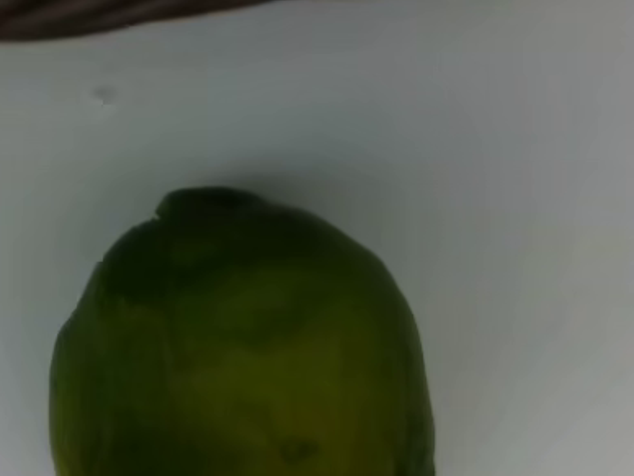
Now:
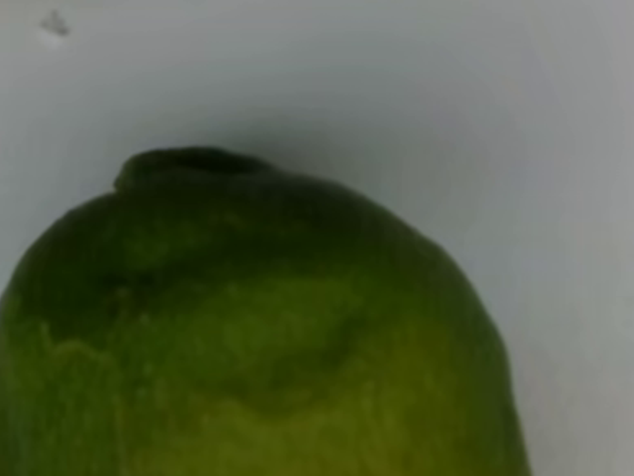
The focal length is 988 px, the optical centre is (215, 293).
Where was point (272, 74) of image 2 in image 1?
[261, 150]
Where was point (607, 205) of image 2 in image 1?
[493, 246]
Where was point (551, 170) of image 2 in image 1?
[454, 221]
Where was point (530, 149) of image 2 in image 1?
[439, 206]
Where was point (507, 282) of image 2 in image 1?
[423, 298]
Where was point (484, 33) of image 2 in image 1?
[408, 125]
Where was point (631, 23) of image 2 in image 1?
[510, 120]
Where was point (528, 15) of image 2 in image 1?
[439, 114]
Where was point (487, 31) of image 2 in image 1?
[411, 124]
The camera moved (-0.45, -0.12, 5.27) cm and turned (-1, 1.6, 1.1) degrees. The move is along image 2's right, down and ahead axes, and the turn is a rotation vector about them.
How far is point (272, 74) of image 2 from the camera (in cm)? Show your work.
Match in image 1: (261, 150)
Lens distortion: small
With the camera's turn undone = (261, 150) rotated by (1, -1.6, -1.1) degrees = (231, 132)
Shift in y = 132 - 74 = 58 px
Pixels from centre = 132 - 293 = -161 px
Depth = (focal length * move down - pixels from centre * move ahead) / shift = (988 * (-0.12) - (-161) * 5.27) / 58 = (-118.56 - (-848.47)) / 58 = 729.91 / 58 = 12.6 cm
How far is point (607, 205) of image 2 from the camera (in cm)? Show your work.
Match in image 1: (493, 246)
Lens distortion: small
With the camera's turn undone = (493, 246) rotated by (1, -1.6, -1.1) degrees = (463, 224)
Shift in x = 463 - 607 = -144 px
Pixels from centre = 463 - 215 = 248 px
Depth = (focal length * move right - pixels from centre * move ahead) / shift = (988 * (-0.45) - 248 * 5.27) / (-144) = (-444.6 - 1306.96) / (-144) = -1751.56 / (-144) = 12.2 cm
